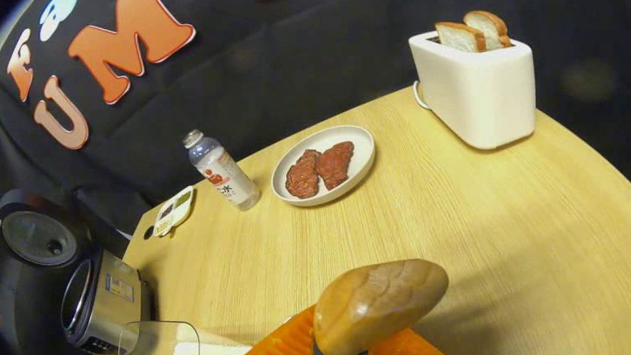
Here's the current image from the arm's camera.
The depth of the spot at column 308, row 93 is 64.2 centimeters.
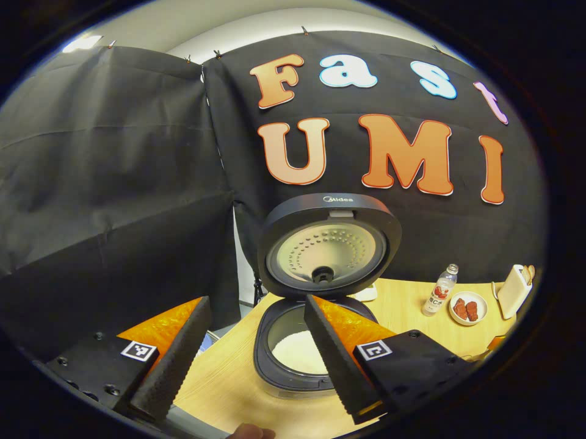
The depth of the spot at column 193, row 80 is 71.4 centimeters.
